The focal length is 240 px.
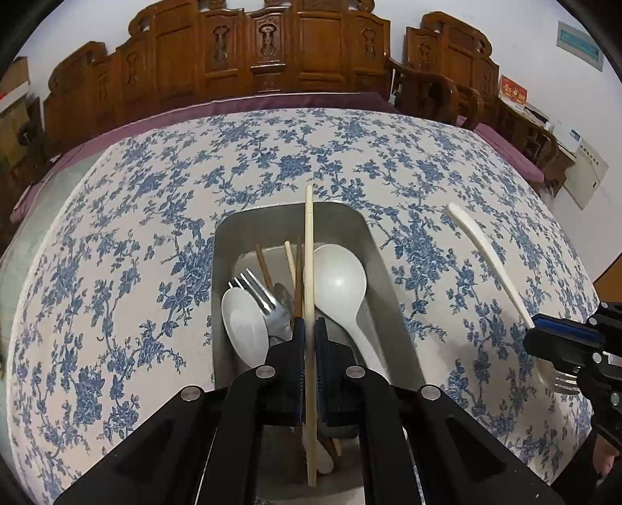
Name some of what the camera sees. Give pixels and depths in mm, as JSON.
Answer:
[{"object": "metal tray", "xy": [228, 241], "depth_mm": 200}, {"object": "small white spoon", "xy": [243, 324], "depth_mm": 174}, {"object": "large white spoon", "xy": [340, 280], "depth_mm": 198}, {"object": "cream chopstick", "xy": [309, 249], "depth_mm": 153}, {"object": "steel fork", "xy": [259, 292], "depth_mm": 191}]

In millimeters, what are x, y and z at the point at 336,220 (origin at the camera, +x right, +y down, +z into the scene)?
(23, -29, 217)

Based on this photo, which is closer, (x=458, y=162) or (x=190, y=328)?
(x=190, y=328)

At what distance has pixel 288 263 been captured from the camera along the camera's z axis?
22.6 cm

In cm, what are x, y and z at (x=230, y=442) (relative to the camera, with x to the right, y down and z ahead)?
(-2.1, 4.9, 4.6)

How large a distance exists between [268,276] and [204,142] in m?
0.33

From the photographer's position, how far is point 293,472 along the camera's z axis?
117 mm

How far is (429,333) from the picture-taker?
0.19 meters

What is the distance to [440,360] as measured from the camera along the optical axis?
0.18 meters

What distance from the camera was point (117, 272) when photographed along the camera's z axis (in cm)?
21.4

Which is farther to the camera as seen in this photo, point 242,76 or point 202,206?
point 242,76

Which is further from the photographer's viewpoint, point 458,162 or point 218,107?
point 218,107

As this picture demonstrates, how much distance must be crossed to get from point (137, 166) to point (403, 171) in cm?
48.0

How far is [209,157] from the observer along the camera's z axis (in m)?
0.36

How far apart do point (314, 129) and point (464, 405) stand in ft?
1.59

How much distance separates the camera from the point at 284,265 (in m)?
0.23

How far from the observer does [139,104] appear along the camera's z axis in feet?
2.74
